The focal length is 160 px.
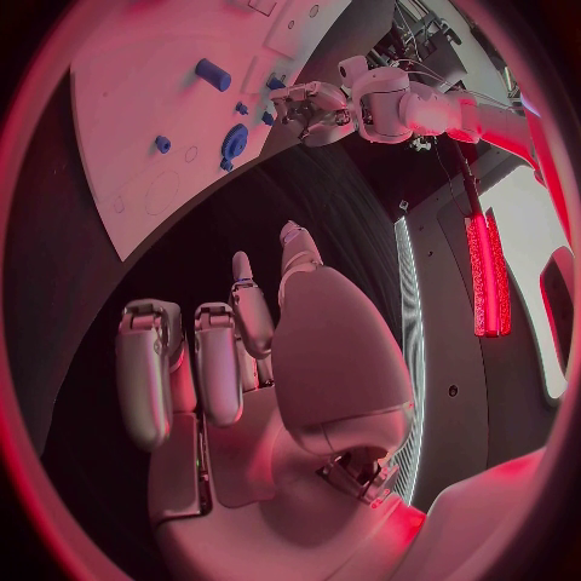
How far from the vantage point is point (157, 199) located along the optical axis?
0.605 feet

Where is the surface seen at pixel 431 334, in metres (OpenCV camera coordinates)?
(1.291, 0.316, 1.087)

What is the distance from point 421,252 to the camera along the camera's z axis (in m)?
1.540

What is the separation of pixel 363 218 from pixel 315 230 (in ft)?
2.824

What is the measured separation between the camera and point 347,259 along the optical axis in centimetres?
106.3

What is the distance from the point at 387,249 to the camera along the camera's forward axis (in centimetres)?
165.7

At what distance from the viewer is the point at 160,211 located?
20.6 centimetres

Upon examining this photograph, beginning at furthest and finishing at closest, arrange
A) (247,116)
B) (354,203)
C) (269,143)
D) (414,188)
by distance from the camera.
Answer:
(414,188), (354,203), (269,143), (247,116)

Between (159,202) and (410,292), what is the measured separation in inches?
79.49

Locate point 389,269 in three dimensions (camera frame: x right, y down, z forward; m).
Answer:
(1.088, -0.176, 1.515)

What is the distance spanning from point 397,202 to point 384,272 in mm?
1394

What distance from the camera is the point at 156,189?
0.170 metres

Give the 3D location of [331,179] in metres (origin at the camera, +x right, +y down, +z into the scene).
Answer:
(0.409, -0.797, 1.315)

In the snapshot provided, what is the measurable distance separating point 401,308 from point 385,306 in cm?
44.0

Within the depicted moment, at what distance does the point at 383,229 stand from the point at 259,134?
1.959m

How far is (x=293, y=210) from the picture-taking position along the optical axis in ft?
2.816

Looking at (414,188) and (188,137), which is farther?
(414,188)

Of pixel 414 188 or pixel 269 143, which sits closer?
pixel 269 143

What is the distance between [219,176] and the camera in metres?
0.306

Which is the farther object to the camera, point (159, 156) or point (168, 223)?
point (168, 223)

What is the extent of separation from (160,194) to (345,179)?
70.85 inches

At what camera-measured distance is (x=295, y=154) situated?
1100mm

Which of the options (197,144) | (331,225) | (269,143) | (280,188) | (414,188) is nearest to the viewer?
(197,144)
